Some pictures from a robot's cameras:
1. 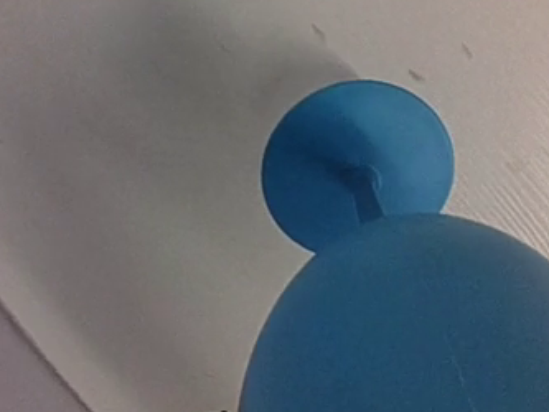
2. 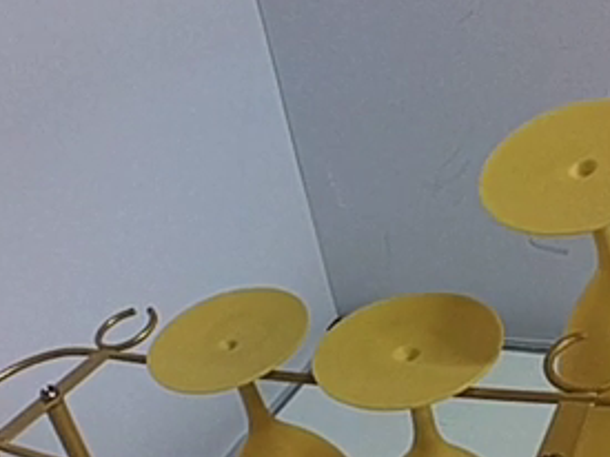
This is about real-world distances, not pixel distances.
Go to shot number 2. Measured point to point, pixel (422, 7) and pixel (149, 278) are 390 mm apart.
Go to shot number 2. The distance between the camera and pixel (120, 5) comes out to 689 mm.
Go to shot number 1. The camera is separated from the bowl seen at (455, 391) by 63 mm.
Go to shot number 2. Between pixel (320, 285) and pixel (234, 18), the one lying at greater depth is pixel (320, 285).
